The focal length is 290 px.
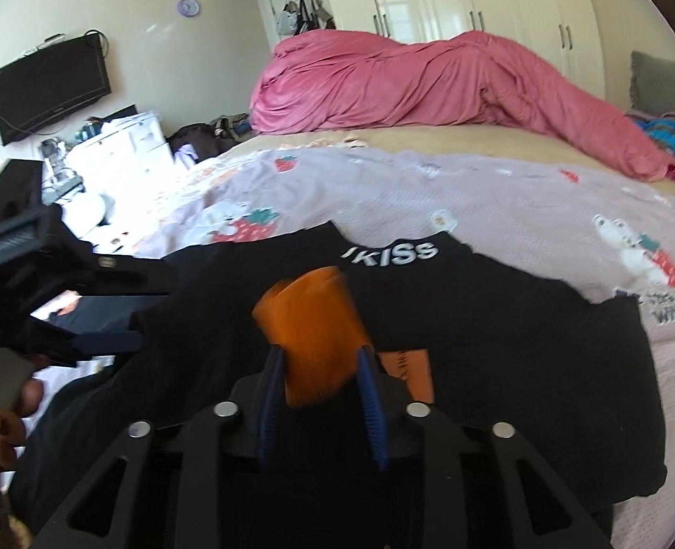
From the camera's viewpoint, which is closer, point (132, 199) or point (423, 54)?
point (423, 54)

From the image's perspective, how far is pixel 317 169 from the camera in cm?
52.1

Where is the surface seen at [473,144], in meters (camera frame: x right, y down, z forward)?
(0.352, -0.332, 0.633)

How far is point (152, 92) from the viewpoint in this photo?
1406mm

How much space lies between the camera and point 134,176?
3.988ft

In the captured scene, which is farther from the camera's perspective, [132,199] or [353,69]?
[132,199]

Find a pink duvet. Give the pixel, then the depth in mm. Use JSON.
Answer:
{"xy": [442, 85], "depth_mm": 804}

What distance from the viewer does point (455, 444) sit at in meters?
0.062

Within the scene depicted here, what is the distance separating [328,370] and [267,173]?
515mm

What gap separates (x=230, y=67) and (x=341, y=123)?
2.032 meters

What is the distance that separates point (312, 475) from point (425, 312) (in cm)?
13.9

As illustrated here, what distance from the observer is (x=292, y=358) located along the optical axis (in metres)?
0.124

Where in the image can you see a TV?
(49, 90)

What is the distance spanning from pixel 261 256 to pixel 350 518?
254 mm

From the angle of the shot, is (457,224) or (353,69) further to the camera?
(353,69)

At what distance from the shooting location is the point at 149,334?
21.7 cm

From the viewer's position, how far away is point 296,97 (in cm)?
99.5

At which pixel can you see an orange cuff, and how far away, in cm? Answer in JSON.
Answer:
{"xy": [314, 332], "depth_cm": 12.7}

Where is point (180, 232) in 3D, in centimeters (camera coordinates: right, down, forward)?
(-24.4, -6.8, 40.4)

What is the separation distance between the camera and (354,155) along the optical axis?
548 millimetres
